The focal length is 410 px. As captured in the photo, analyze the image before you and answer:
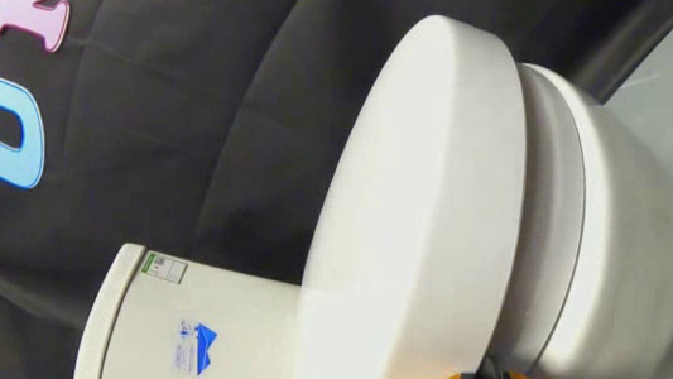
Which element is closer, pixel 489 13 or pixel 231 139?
pixel 489 13

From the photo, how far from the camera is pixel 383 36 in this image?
2.433 feet

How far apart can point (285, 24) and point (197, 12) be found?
0.193 meters

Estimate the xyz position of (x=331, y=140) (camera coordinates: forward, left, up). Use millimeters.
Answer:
(871, 14, 117)

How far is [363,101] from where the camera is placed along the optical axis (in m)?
0.820

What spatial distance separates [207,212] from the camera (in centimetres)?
96.1

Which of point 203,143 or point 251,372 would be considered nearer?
point 251,372

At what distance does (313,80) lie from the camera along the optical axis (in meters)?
0.792

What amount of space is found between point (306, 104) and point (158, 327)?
0.552 metres

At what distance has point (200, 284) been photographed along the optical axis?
0.601 m

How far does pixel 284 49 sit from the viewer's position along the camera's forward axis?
75.5cm

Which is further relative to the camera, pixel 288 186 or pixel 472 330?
pixel 288 186

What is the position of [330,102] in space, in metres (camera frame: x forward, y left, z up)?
(0.820, 0.021, 0.199)

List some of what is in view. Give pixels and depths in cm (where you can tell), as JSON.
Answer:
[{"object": "bowl", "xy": [611, 248]}, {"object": "tank", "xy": [183, 363], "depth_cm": 46.9}, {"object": "toilet lid", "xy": [423, 211]}]

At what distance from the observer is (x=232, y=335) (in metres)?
0.541

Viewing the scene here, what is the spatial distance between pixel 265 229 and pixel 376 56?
527mm

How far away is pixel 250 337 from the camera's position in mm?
546

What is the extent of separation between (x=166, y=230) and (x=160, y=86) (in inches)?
16.03
